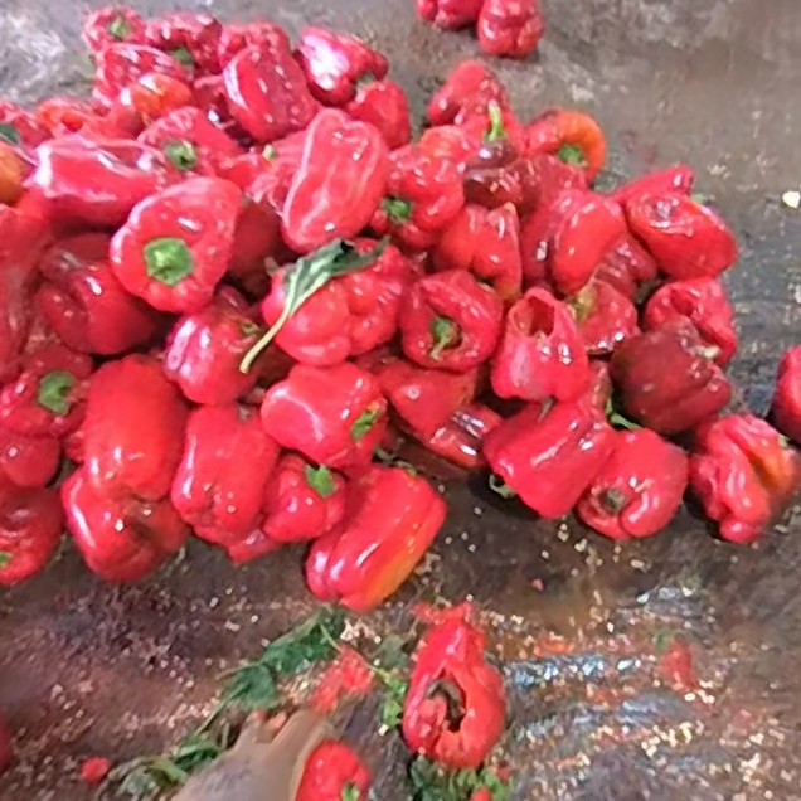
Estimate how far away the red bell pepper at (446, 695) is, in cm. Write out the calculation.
Endpoints: (469, 605), (436, 762)
Actual span ≈ 12.0 cm
Span in pixels = sqrt((469 - 436)^2 + (762 - 605)^2) = 160 px
Focal length ≈ 810 px
Distance from the camera = focal length * actual span / span in pixels = 810 * 12.0 / 160 = 60.8 cm
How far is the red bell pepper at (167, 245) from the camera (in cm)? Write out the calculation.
Endpoints: (178, 183), (177, 314)
Actual span ≈ 9.5 cm
Span in pixels = sqrt((178 - 177)^2 + (314 - 183)^2) = 131 px
Distance from the camera = focal length * actual span / span in pixels = 810 * 9.5 / 131 = 58.7 cm
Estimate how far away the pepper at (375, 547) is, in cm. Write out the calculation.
Endpoints: (418, 475), (335, 601)
Actual span ≈ 12.2 cm
Span in pixels = sqrt((418 - 335)^2 + (601 - 475)^2) = 151 px
Distance from the camera = focal length * actual span / span in pixels = 810 * 12.2 / 151 = 65.4 cm
